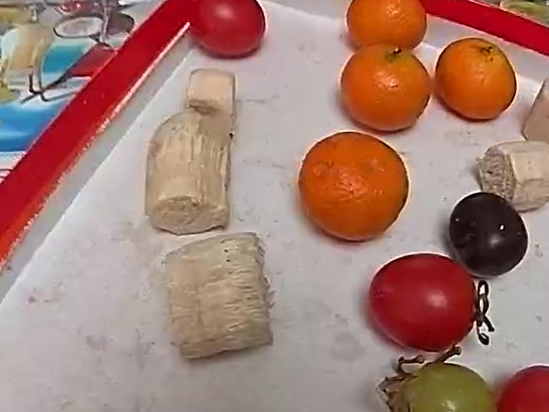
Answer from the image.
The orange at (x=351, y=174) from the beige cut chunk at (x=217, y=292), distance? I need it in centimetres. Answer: Around 6.0 centimetres, point to point.
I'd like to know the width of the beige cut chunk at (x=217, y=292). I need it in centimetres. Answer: Probably around 2.8 centimetres.
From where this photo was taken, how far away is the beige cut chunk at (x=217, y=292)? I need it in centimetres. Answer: Looks like 16.5 centimetres.
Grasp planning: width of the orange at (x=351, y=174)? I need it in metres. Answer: Roughly 0.035 metres.
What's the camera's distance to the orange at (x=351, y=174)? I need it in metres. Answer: Estimated at 0.187 metres.
